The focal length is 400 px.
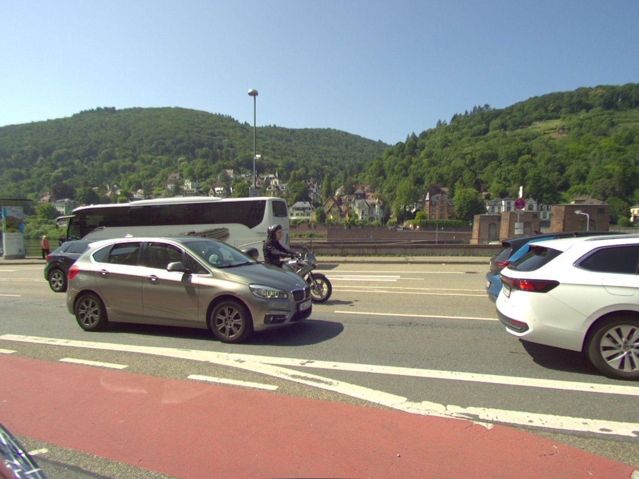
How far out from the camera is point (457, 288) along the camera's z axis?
1151 centimetres

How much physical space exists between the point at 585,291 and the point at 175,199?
20194 millimetres

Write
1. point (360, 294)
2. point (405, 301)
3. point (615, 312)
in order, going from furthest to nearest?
point (360, 294) > point (405, 301) > point (615, 312)

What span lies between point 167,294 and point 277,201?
14.7 meters

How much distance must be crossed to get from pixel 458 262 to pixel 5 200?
1183 inches

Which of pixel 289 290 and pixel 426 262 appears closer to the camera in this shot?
pixel 289 290

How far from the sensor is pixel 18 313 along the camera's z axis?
825 centimetres

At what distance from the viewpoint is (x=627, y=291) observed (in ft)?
13.3

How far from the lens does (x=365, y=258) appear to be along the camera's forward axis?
23935mm

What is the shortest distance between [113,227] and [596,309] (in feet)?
74.4

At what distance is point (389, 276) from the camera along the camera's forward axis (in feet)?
52.5

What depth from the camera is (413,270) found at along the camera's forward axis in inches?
732

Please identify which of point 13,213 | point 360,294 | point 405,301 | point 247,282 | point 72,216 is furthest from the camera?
point 13,213

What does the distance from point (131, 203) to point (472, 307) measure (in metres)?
19.2

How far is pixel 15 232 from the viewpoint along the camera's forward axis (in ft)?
93.3

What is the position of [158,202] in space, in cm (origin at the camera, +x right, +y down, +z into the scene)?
(-855, -190, 2113)

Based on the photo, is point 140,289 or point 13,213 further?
point 13,213

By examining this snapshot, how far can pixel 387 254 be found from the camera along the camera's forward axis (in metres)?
23.6

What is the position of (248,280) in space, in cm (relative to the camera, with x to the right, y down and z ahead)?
(-102, 57, 575)

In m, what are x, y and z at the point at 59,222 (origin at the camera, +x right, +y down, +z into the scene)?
(-14.83, -0.97, 22.63)

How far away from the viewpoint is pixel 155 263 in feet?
22.2

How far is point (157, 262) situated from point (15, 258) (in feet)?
94.7

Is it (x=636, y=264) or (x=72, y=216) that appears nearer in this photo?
(x=636, y=264)
